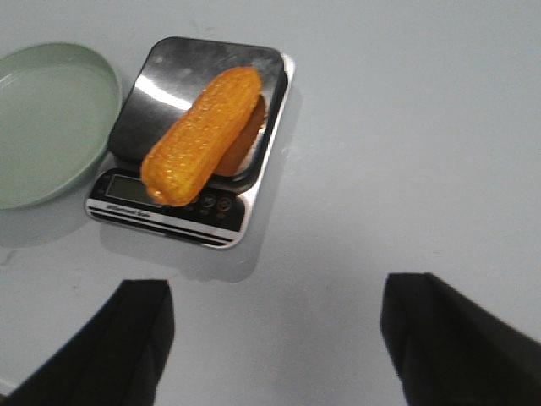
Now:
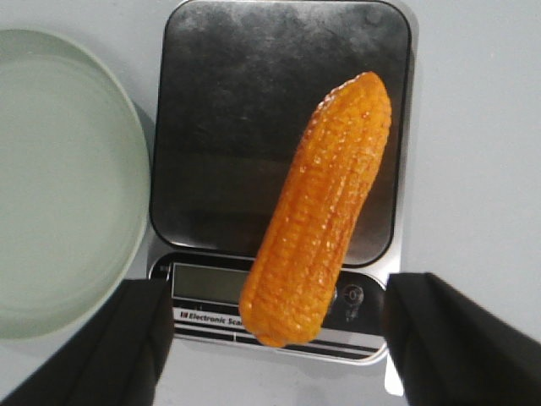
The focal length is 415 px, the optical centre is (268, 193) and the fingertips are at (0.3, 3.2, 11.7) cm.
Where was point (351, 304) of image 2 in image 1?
[221, 210]
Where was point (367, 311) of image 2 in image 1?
[230, 215]
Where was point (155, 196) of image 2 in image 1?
[115, 128]
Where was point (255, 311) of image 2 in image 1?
[149, 164]
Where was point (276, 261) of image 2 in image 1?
[170, 138]
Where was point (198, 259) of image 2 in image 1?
[130, 173]
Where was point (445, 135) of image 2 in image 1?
[306, 133]
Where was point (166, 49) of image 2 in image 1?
[148, 57]
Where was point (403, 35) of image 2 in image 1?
[279, 64]
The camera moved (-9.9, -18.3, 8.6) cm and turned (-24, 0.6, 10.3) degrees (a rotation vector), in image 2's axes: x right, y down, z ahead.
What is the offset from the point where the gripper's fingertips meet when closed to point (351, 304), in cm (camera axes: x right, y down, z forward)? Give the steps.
Match in image 1: (221, 210)
Lens distortion: small
Without the rotation = (221, 210) rotated by (24, -0.6, -10.3) degrees = (201, 39)
Disparity in y = 39 - 304 = -265 px
Pixels from centre = 39 - 193 = -154 px
Depth = (focal length * move down - pixels from centre * move ahead) / disparity = (415 * (-18.3) - (-154) * 8.6) / (-265) = (-7594.5 - (-1324.4)) / (-265) = -6270.1 / (-265) = 23.7 cm
Right of the camera = (x - centre x) * depth / focal length = (351 - 268) * 23.7 / 415 = 4.7 cm
Down from the camera = (y - centre y) * depth / focal length = (304 - 193) * 23.7 / 415 = 6.3 cm
From the fingertips = (right, down, depth) - fingertips = (4.7, 6.3, 23.7) - (0.3, 3.2, 11.7) = (4.4, 3.1, 12.0) cm
If I closed now, would that point be between the fingertips? no
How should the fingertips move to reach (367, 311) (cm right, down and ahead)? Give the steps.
Match in image 1: (230, 215)
Lens distortion: small
Without the rotation = (230, 215) rotated by (24, -0.6, -10.3) degrees = (211, 43)
Disparity in y = 43 - 311 = -268 px
Pixels from centre = 43 - 193 = -150 px
Depth = (focal length * move down - pixels from centre * move ahead) / disparity = (415 * (-18.3) - (-150) * 8.6) / (-268) = (-7594.5 - (-1290)) / (-268) = -6304.5 / (-268) = 23.5 cm
Right of the camera = (x - centre x) * depth / focal length = (367 - 268) * 23.5 / 415 = 5.6 cm
Down from the camera = (y - centre y) * depth / focal length = (311 - 193) * 23.5 / 415 = 6.7 cm
From the fingertips = (right, down, depth) - fingertips = (5.6, 6.7, 23.5) - (0.3, 3.2, 11.7) = (5.3, 3.5, 11.8) cm
If I closed now, would that point be between the fingertips? no
